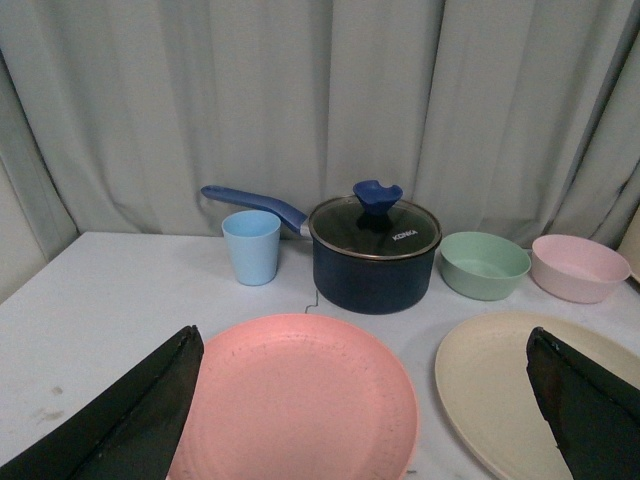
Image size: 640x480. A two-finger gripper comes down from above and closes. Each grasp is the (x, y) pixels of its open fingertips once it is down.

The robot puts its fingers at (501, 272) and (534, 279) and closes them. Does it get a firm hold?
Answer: Yes

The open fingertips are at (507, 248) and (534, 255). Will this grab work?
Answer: No

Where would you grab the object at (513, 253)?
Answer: [[503, 274], [533, 281]]

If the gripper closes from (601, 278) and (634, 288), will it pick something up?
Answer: Yes

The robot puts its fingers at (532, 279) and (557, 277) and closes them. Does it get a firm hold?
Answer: Yes

